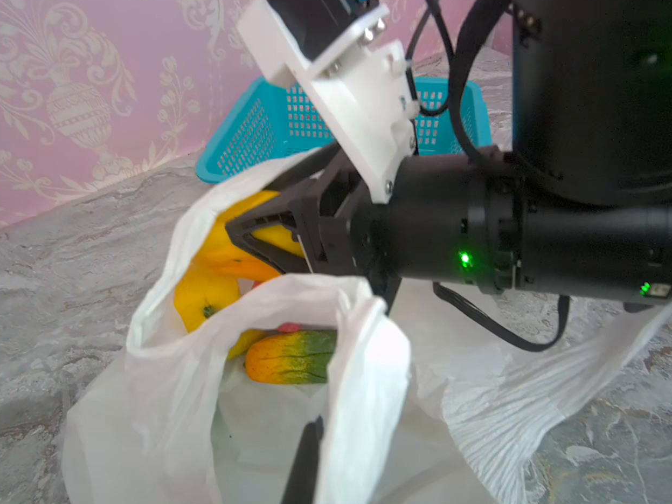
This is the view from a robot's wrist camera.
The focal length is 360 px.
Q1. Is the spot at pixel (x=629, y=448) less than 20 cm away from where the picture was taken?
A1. No

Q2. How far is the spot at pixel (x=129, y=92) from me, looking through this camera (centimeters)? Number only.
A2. 56

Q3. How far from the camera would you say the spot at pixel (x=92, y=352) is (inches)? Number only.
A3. 16

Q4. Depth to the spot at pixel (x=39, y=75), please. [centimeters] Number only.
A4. 48

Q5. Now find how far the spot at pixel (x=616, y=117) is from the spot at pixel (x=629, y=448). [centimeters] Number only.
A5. 36

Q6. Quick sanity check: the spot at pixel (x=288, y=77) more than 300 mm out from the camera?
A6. No

